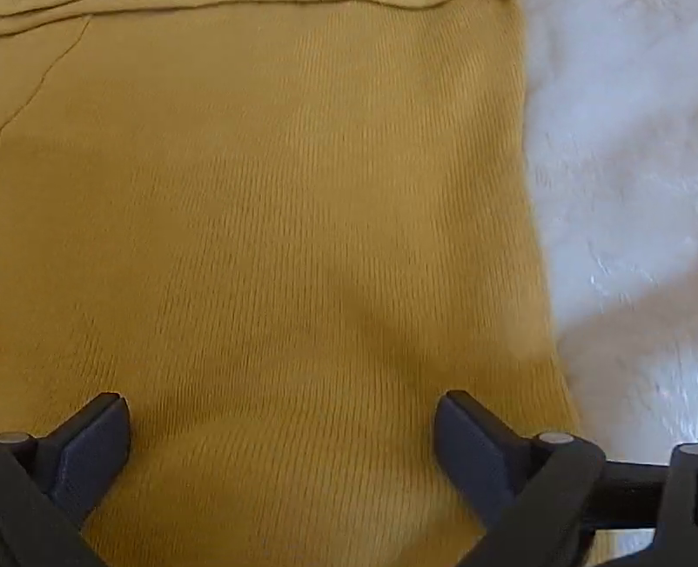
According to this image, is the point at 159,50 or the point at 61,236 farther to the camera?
the point at 159,50

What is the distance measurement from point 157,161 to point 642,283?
14.9cm

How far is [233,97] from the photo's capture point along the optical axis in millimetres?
214

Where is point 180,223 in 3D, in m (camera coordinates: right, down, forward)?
(-0.047, -0.017, 0.176)

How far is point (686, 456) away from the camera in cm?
8.5

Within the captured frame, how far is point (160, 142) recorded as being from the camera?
0.201 m

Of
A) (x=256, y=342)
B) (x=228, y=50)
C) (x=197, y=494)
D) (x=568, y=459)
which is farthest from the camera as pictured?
(x=228, y=50)

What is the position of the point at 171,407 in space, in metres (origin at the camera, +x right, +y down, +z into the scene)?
(-0.040, 0.029, 0.144)

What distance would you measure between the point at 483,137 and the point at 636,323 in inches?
2.88

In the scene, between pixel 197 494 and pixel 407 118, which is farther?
pixel 407 118

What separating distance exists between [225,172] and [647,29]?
20.6 cm

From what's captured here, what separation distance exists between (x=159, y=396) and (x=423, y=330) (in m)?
0.065

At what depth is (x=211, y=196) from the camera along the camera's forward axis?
0.181 m

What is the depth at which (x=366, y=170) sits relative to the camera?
7.31 inches

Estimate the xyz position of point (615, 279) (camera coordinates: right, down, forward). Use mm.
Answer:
(74, -1, 170)

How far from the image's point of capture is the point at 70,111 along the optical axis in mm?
220

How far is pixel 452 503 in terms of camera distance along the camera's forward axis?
0.426 feet

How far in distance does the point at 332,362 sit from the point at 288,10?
0.174 meters

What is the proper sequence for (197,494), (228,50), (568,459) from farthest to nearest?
(228,50)
(197,494)
(568,459)

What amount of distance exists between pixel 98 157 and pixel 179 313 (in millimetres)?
74

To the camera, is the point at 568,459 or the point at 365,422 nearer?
the point at 568,459

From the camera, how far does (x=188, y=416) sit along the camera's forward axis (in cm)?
14.2

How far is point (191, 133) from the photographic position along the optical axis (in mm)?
202
